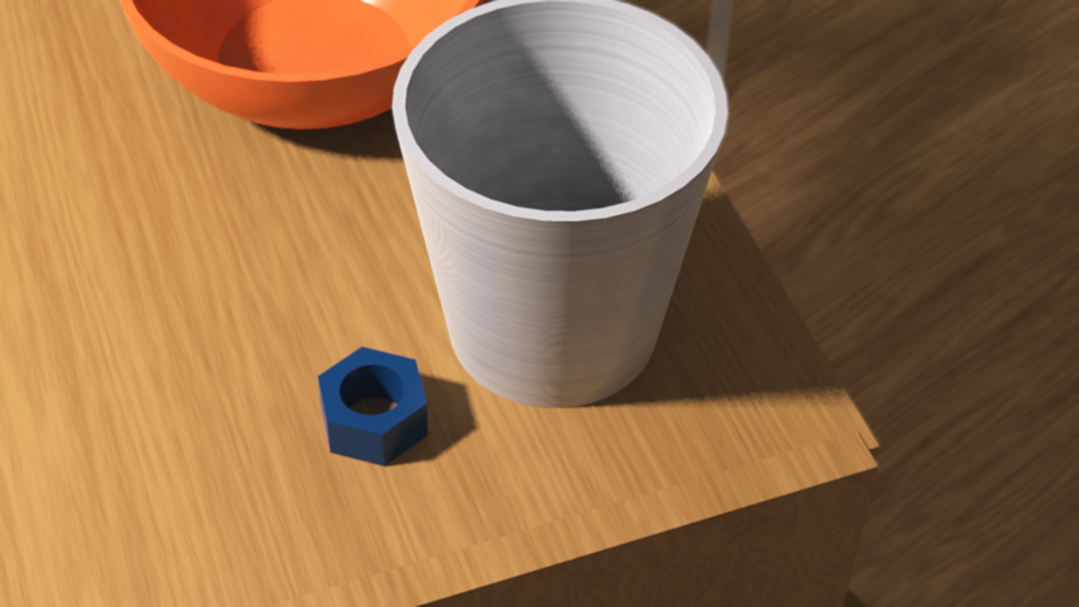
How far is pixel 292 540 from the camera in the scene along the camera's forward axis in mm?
473

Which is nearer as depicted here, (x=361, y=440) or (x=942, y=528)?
(x=361, y=440)

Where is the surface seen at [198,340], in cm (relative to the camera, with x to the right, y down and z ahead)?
(-9.2, 1.0, 51.6)

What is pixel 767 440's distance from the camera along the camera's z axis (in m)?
0.496

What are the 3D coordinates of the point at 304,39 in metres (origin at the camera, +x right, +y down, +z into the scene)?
(-0.073, -0.082, 0.592)

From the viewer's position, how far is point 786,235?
101.25 inches

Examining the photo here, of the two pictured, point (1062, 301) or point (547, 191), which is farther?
point (1062, 301)

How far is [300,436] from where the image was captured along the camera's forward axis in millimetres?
495

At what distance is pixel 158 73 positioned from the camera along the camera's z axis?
0.587 meters

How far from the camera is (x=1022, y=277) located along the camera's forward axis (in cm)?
252.7

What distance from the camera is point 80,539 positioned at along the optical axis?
18.62 inches

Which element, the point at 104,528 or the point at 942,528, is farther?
the point at 942,528

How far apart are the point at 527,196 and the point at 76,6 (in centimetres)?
17.9

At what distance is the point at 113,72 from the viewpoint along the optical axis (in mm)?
587

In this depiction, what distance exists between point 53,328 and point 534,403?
0.435ft

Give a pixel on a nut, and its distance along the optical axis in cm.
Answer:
(367, 383), 49.9 cm

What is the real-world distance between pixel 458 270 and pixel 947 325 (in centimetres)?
207.7

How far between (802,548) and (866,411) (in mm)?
1897
